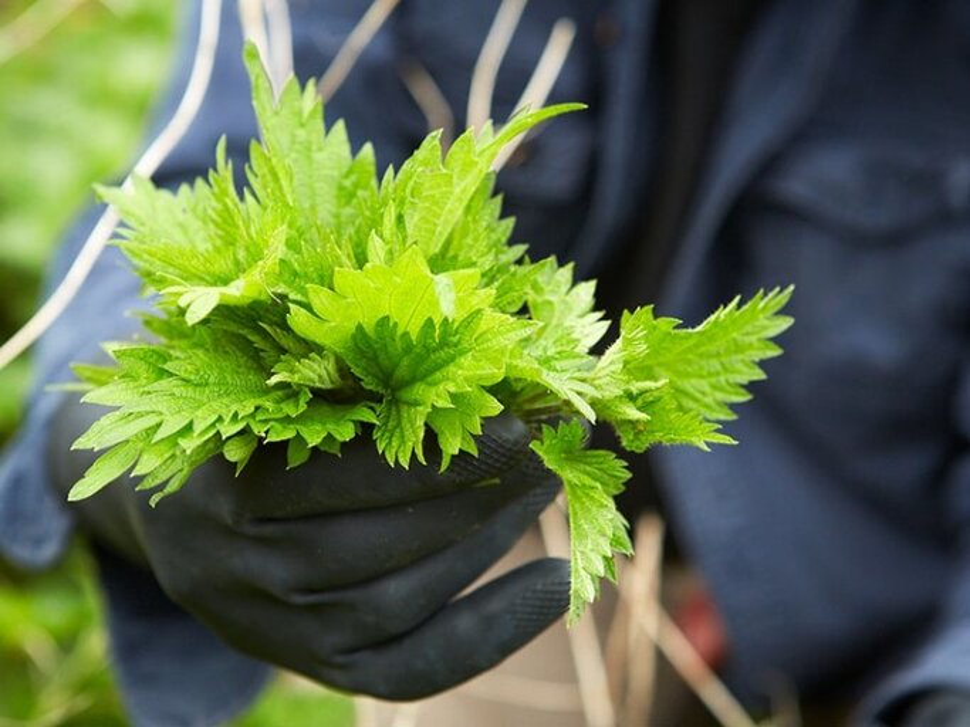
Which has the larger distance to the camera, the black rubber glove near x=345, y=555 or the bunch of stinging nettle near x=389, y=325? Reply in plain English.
Comparing the black rubber glove near x=345, y=555 with the bunch of stinging nettle near x=389, y=325, the object at greater depth is the black rubber glove.

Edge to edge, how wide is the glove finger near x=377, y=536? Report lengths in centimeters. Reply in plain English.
To fit around the glove finger near x=377, y=536, the fingers should spread 2.0 cm.

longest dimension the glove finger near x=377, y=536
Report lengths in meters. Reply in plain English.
The length of the glove finger near x=377, y=536 is about 0.098 m.

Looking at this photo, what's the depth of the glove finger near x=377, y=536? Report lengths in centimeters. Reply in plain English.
The camera sees the glove finger near x=377, y=536 at a depth of 56.5 cm.

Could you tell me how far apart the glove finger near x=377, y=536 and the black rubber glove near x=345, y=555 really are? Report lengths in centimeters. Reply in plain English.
The distance of the glove finger near x=377, y=536 from the black rubber glove near x=345, y=555 is about 1.2 cm.

